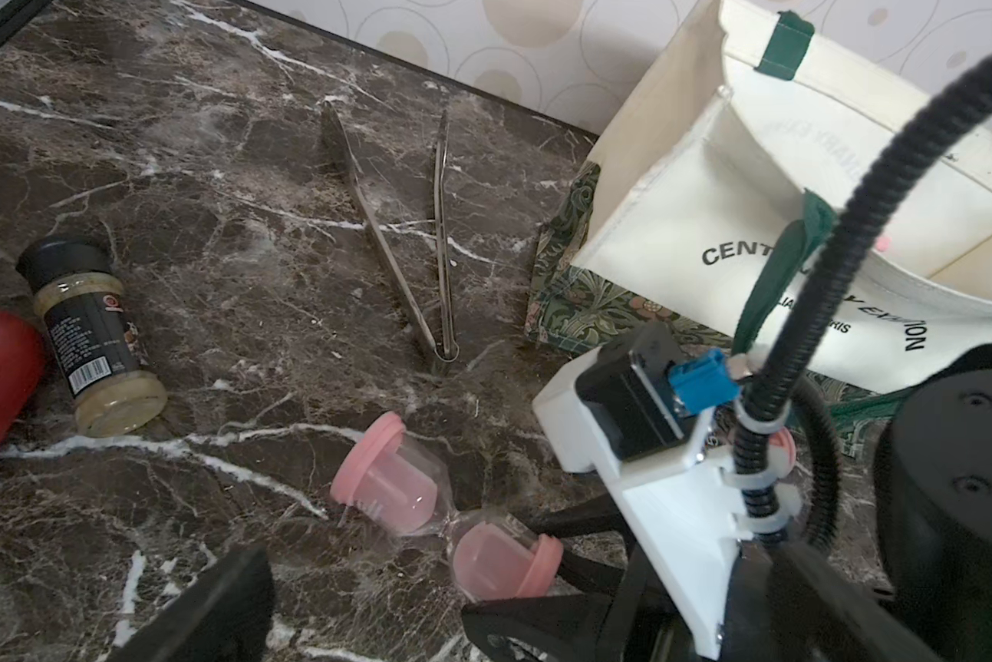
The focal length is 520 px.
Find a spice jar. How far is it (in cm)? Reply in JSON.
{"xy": [94, 335], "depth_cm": 27.2}
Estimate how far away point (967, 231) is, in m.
0.41
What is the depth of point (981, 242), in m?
0.41
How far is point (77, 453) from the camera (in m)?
0.27
